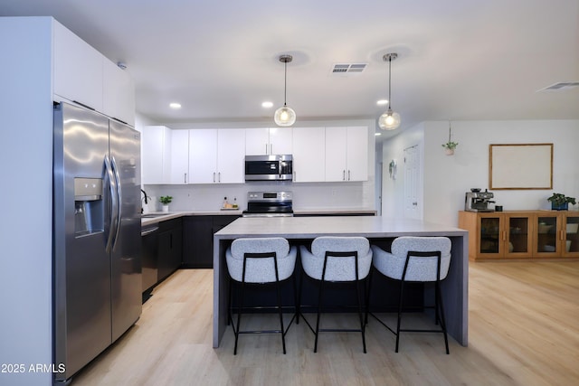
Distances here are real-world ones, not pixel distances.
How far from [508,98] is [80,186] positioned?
4974 millimetres

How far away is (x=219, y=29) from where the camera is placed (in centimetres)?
219

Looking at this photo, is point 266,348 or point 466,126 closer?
point 266,348

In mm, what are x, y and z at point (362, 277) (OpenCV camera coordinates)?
(541, 625, 2092)

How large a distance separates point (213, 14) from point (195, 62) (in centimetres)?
82

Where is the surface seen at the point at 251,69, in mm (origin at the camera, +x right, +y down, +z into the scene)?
(-392, -1264, 2871)

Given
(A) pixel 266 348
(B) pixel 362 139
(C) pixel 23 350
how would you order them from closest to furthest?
(C) pixel 23 350
(A) pixel 266 348
(B) pixel 362 139

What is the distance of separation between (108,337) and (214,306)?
0.79 meters

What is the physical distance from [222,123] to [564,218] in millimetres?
6019

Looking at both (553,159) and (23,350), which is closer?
(23,350)

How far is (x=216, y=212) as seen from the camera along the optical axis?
4.41m

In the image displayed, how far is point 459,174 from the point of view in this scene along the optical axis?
519 centimetres

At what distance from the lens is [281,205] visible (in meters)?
4.85

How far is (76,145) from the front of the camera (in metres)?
1.76

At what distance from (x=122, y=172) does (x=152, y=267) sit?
1613mm

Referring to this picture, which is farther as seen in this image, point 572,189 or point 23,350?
point 572,189

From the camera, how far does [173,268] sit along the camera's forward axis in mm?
4082

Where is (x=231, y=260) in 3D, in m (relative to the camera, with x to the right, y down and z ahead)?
(-0.43, 0.50, 2.08)

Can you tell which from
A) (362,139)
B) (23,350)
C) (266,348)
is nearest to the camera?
(23,350)

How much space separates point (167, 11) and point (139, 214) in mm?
1647

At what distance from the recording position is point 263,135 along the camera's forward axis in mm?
4648

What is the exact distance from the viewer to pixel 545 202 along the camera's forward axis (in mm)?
5102

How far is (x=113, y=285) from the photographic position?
2.12 meters
